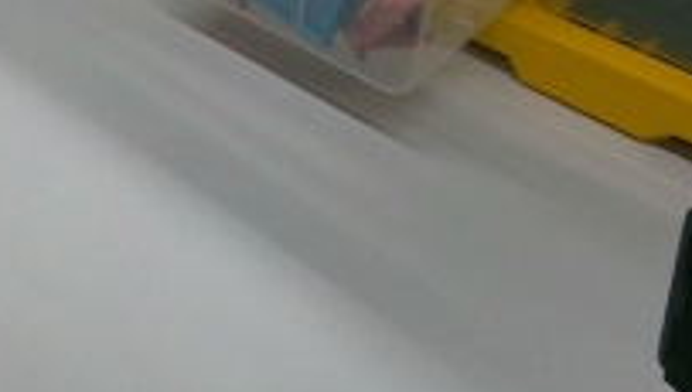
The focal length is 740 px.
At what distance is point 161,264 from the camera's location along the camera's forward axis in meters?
0.211

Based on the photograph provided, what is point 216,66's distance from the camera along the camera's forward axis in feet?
0.925

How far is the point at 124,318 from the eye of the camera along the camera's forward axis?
0.195 m

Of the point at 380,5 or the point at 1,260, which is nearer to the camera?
the point at 1,260

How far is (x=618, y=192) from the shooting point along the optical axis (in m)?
0.262

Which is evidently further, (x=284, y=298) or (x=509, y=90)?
(x=509, y=90)

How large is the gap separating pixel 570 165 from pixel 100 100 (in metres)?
0.167

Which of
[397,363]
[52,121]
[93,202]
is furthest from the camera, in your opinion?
[52,121]

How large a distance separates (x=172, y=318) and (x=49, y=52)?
0.440 feet

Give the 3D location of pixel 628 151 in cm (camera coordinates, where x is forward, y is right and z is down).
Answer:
(27.9, 9.9, -1.6)

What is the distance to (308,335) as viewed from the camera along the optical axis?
0.202 m

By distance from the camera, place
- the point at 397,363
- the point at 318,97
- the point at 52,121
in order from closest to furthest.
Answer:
1. the point at 397,363
2. the point at 52,121
3. the point at 318,97

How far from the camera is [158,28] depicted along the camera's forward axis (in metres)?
0.294

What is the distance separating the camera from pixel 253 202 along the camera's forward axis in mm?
233

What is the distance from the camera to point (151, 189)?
0.230 metres

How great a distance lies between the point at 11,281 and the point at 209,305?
0.056 m

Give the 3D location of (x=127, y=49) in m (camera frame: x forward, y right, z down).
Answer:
(0.281, -0.086, -0.058)

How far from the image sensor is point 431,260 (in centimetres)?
22.8

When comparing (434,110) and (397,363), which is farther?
(434,110)

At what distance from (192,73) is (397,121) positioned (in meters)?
0.079

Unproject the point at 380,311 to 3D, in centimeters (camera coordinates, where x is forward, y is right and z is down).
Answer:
(21.1, 0.9, 3.2)

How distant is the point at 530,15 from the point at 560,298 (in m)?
0.116

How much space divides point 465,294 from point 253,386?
6.9 cm
